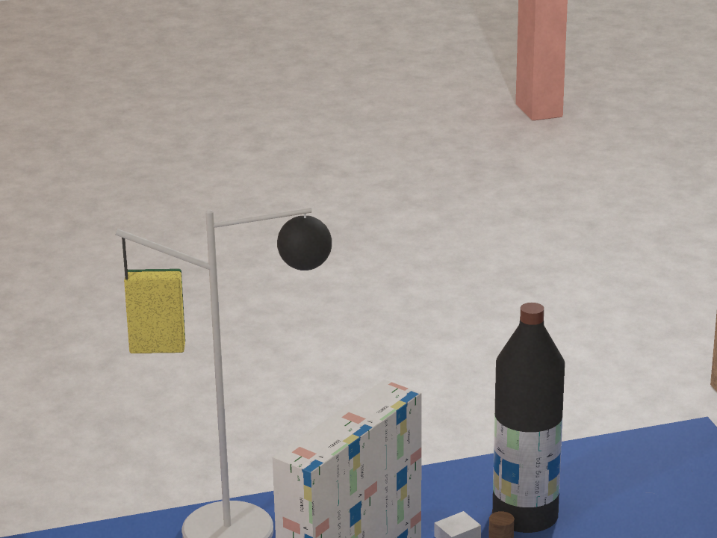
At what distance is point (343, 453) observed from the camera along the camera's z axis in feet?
6.620

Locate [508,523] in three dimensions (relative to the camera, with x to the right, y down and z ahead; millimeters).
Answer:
(195, 330, 2316)

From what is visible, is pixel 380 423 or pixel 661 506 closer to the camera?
pixel 380 423

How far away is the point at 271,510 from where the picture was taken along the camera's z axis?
2401 mm

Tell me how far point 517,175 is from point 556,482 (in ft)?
8.578

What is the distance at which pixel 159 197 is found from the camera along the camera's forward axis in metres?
4.795

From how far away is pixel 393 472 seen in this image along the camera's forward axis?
6.954 feet

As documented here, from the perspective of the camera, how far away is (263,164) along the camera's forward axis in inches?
196.36

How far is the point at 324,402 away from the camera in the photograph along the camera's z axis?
3.836m

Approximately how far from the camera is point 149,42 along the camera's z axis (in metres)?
5.896

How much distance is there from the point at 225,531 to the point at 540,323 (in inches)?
19.54

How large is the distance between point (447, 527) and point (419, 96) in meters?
3.230

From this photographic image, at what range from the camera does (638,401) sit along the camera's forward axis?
3.820 metres

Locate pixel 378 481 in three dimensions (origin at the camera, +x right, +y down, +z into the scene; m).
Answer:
(0.023, 0.249, 2.097)

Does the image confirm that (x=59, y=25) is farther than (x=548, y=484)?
Yes

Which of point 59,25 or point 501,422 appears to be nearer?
point 501,422

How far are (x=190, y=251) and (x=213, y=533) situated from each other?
2.215 m
